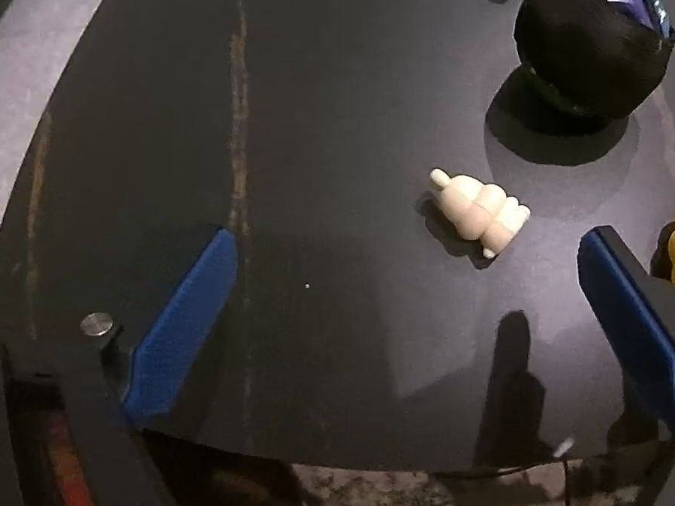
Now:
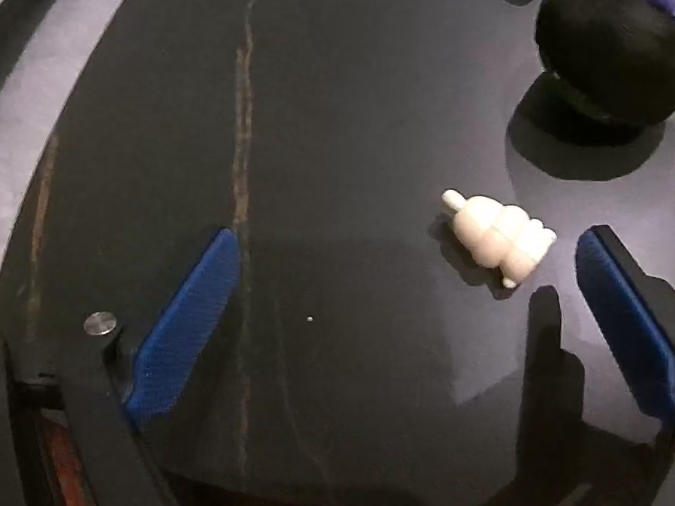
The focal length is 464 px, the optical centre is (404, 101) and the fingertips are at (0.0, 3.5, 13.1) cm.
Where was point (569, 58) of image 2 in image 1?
[545, 56]
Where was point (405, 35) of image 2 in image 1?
[393, 28]
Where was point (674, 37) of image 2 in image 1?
[641, 43]
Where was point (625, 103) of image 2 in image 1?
[594, 98]
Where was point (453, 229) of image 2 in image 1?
[438, 205]
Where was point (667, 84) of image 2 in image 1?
[633, 84]
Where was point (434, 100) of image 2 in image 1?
[419, 90]
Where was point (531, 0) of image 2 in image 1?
out of view
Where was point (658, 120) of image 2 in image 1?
[623, 114]
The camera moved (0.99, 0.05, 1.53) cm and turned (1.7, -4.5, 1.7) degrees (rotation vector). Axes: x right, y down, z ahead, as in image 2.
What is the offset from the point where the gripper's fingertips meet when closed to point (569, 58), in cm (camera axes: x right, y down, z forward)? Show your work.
In image 1: (545, 56)
Lens distortion: too large to triangulate
Estimated depth: about 13.5 cm
Right of the camera: about 5.0 cm
Down from the camera: about -1.3 cm
Offset = (right, down, depth) - fingertips = (5.0, -1.3, 13.5) - (0.0, 3.5, 13.1) = (5.0, -4.8, 0.4) cm
Between the fingers? no
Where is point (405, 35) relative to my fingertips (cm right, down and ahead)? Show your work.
In image 1: (393, 28)
Lens distortion: small
Without the rotation = (393, 28) rotated by (-1.7, 4.5, -1.7) degrees = (427, 42)
Parallax in x = 427 - 405 = 22 px
Pixels from centre = 427 - 404 = 23 px
Depth = (focal length * move right - pixels from centre * move ahead) / parallax = (464 * 0.99 - 23 * 1.53) / 22 = (459.36 - 35.19) / 22 = 424.17 / 22 = 19.3 cm
Right of the camera = (x - centre x) * depth / focal length = (405 - 404) * 19.3 / 464 = 0.0 cm
Down from the camera = (y - centre y) * depth / focal length = (35 - 101) * 19.3 / 464 = -2.7 cm
Offset = (right, down, depth) - fingertips = (0.0, -2.7, 19.3) - (0.0, 3.5, 13.1) = (0.0, -6.2, 6.2) cm
Between the fingers? no
